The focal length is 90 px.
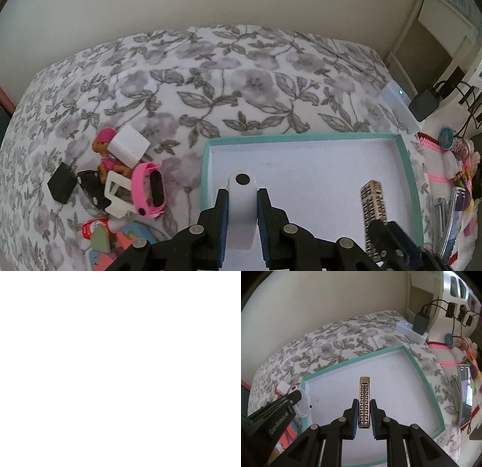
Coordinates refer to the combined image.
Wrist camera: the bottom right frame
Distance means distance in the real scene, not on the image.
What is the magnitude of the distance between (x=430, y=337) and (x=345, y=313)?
0.405 meters

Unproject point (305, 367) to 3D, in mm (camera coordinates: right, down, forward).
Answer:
(-199, -33, 273)

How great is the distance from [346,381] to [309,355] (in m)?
0.191

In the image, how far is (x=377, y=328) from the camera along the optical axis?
11.99 inches

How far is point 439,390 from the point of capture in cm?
17.5

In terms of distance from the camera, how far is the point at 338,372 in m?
0.236

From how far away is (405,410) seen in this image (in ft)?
0.566

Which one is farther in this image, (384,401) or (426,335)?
(426,335)

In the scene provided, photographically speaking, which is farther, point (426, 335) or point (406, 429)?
point (426, 335)

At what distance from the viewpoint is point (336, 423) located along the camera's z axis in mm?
69

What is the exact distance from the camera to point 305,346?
33.2 centimetres

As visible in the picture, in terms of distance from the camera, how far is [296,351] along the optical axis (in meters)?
0.331

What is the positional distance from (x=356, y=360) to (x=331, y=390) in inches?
3.73

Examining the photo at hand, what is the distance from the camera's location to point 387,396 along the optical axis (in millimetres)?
192

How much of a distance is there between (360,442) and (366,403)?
0.363ft

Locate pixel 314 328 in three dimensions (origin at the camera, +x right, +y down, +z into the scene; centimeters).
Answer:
(-26.5, -26.6, 40.8)

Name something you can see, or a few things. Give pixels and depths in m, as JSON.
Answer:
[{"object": "shallow teal-rimmed white tray", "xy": [414, 360], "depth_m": 0.194}]

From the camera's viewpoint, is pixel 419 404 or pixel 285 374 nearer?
pixel 419 404
